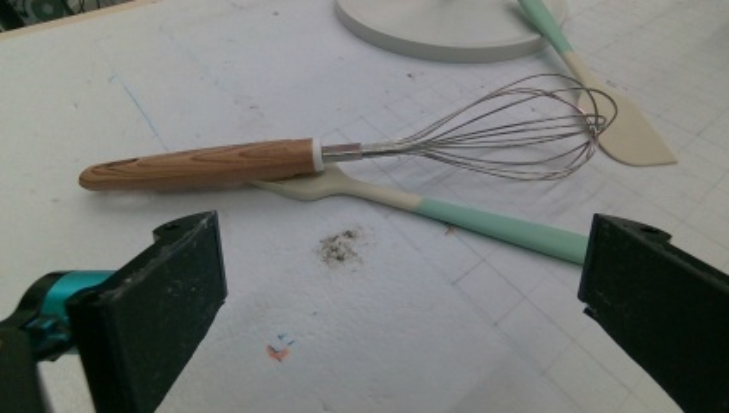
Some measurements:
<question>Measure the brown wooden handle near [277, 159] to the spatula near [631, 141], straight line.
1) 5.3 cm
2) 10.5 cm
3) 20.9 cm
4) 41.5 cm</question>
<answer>3)</answer>
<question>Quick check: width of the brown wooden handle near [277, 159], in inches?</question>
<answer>0.7 in</answer>
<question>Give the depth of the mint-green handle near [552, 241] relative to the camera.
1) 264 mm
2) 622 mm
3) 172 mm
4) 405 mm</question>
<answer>3)</answer>
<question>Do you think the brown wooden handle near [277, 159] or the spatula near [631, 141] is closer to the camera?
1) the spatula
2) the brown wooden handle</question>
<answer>2)</answer>
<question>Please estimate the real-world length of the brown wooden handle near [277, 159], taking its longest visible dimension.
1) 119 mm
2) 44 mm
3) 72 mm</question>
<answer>1)</answer>
